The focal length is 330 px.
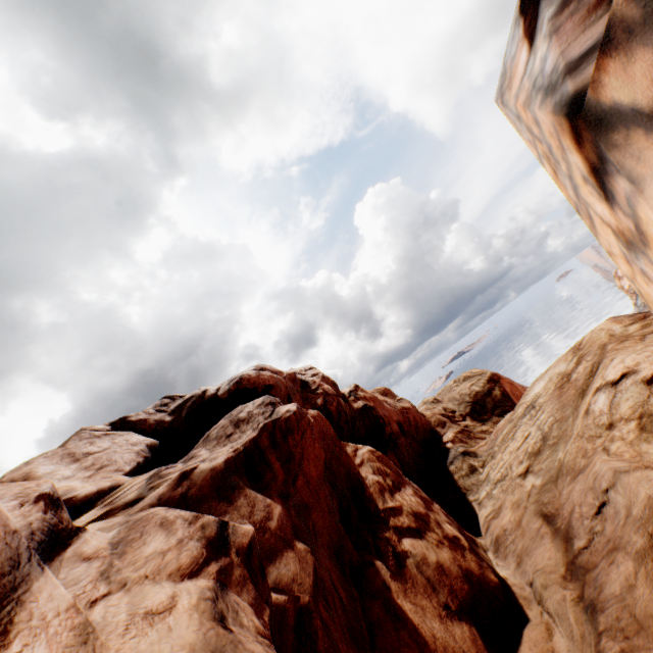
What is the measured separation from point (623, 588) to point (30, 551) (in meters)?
8.31

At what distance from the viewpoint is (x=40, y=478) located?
7211 millimetres

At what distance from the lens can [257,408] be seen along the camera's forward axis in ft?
37.3

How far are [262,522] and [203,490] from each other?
131cm

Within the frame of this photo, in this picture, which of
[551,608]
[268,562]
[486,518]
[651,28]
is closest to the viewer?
[651,28]

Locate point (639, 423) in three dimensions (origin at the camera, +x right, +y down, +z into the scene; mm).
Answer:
(7730, 2408, 8070)

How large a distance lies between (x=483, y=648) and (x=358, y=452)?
7.24m

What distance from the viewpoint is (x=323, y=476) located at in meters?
10.1

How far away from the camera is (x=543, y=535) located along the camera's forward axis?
8.99 m

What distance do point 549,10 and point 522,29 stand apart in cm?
144

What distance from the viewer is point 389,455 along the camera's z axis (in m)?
17.2

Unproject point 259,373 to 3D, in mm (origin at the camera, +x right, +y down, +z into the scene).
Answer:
(-3034, 2154, 14820)

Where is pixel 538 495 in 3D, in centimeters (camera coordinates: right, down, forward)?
(660, 526, 1018)

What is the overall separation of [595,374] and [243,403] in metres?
12.3

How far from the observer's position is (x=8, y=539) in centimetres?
218

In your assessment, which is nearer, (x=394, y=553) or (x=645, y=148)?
(x=645, y=148)

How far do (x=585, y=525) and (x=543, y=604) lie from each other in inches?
85.6

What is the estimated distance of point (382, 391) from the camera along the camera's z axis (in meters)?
27.1

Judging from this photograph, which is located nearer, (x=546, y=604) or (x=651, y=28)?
(x=651, y=28)

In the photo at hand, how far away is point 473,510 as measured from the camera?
45.5ft

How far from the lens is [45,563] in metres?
2.53

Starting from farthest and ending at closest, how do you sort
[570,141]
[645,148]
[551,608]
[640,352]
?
[640,352], [551,608], [570,141], [645,148]

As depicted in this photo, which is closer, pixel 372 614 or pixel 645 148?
pixel 645 148
